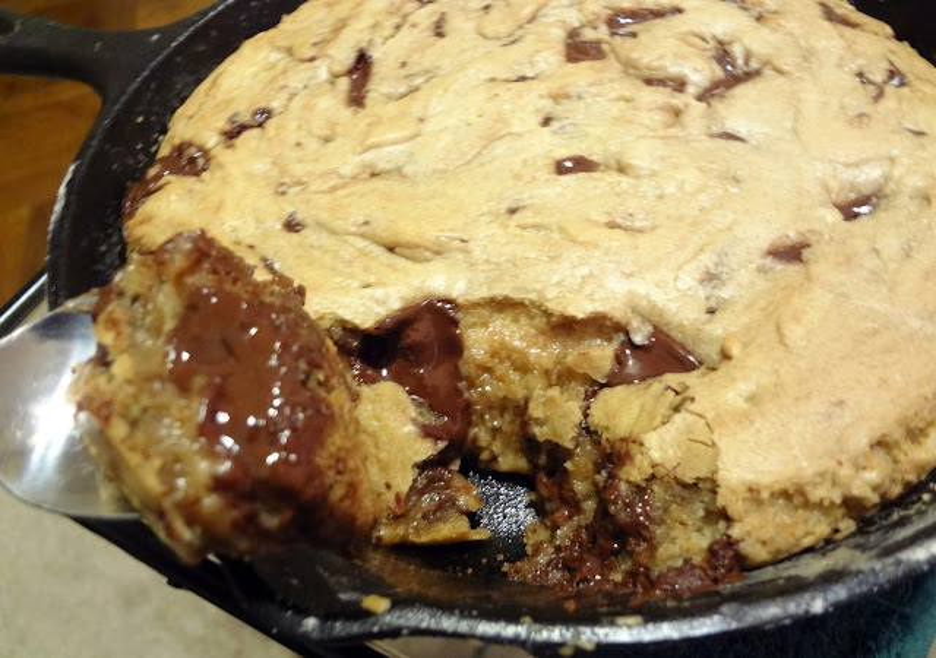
### How wide must the gripper open to fit around the chocolate chunk at (252, 383)?
2.5 cm

### Judging by the image, how wide do you think the scooped cookie portion at (237, 410) is?
4.9 cm

### Find the distance between the chocolate chunk at (252, 383) and the camera.
19.5 cm

